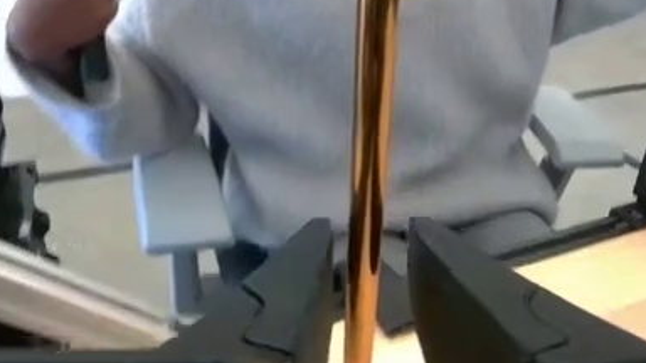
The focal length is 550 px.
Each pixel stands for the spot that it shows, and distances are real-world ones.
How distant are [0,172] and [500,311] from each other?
1.261 ft

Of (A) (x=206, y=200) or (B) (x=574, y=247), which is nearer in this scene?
(B) (x=574, y=247)

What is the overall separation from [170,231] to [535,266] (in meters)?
0.399

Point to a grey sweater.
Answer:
(280, 42)

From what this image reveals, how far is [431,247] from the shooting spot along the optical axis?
9.2 centimetres

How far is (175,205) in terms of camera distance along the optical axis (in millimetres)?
647

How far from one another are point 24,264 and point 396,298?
186 mm

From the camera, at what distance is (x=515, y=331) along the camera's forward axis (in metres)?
0.064

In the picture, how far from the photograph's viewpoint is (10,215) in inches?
13.59

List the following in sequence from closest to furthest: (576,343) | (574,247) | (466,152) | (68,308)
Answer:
(576,343)
(68,308)
(574,247)
(466,152)

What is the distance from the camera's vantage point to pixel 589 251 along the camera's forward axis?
0.353m

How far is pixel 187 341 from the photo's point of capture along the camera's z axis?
0.061 meters

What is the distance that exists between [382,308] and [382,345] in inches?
0.86

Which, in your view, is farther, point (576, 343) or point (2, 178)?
point (2, 178)

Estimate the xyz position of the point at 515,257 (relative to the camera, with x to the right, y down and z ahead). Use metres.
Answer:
(0.123, 0.049, 0.354)

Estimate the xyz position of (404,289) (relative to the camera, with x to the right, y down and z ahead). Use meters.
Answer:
(0.046, 0.061, 0.312)

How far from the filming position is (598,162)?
0.622 m

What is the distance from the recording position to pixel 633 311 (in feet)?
1.012
